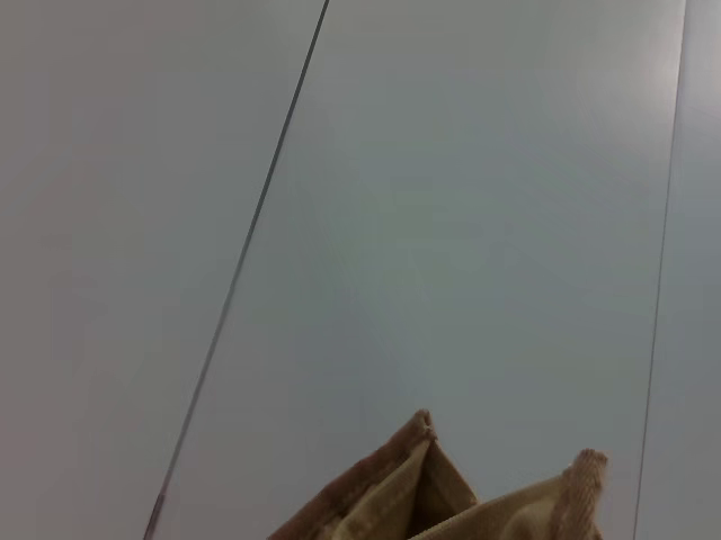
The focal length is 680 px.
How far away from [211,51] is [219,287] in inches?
7.37

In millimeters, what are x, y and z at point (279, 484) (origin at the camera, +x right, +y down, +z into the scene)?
(-49, 141, 458)

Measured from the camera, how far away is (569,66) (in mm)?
696

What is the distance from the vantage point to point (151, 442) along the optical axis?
1.398 feet

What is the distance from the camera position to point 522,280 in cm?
59.7

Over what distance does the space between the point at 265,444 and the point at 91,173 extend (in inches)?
8.42

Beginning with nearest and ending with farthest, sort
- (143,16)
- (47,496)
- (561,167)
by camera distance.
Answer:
(47,496) < (143,16) < (561,167)

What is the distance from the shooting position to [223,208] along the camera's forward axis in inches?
19.33

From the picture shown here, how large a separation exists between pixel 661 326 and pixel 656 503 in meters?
0.162

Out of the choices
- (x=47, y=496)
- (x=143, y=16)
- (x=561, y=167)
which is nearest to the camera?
(x=47, y=496)

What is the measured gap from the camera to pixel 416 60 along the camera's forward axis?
0.614 meters

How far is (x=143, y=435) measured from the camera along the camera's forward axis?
0.425 meters

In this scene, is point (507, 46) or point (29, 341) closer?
point (29, 341)

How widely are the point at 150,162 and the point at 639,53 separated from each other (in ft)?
1.795

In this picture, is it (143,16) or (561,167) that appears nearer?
(143,16)

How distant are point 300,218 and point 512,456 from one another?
0.253 metres

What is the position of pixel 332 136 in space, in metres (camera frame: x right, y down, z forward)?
(-0.016, -0.110, 0.553)

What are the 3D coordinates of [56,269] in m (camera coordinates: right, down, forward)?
(-0.184, -0.002, 0.431)

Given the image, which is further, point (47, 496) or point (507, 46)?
point (507, 46)

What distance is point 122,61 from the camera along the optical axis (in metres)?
0.491

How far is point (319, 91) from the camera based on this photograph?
22.01 inches

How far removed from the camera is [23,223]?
0.429 metres

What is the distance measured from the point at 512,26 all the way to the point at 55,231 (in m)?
0.473
